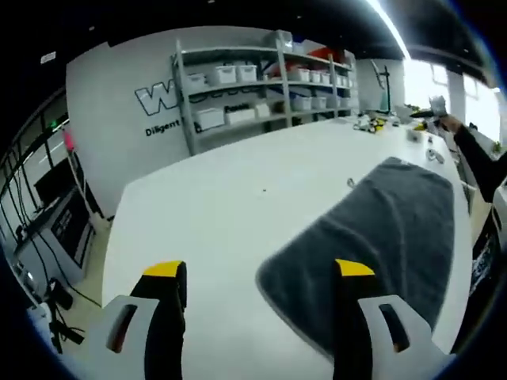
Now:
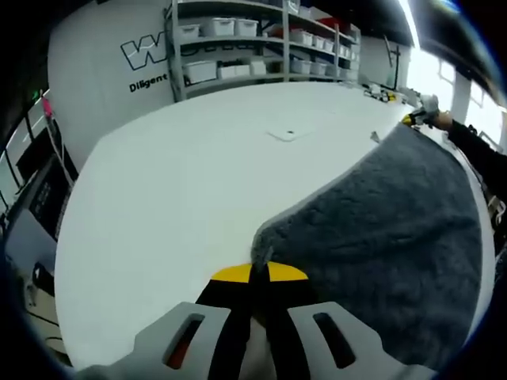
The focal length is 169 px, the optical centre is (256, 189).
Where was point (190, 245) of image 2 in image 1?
[205, 258]
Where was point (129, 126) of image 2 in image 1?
[153, 177]
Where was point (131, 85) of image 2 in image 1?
[147, 130]
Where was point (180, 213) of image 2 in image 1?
[200, 243]
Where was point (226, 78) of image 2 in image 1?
[234, 123]
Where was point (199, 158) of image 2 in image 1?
[210, 211]
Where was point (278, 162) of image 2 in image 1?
[257, 212]
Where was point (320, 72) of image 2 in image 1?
[321, 106]
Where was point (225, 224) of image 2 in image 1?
[223, 248]
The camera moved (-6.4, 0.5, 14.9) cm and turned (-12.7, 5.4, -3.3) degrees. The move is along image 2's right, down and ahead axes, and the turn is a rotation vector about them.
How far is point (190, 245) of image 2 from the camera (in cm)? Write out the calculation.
Match in image 1: (205, 258)
Lens distortion: too large to triangulate
Depth: about 14.2 cm
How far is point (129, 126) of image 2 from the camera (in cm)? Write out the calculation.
Match in image 1: (153, 177)
Lens distortion: too large to triangulate
Depth: about 48.3 cm
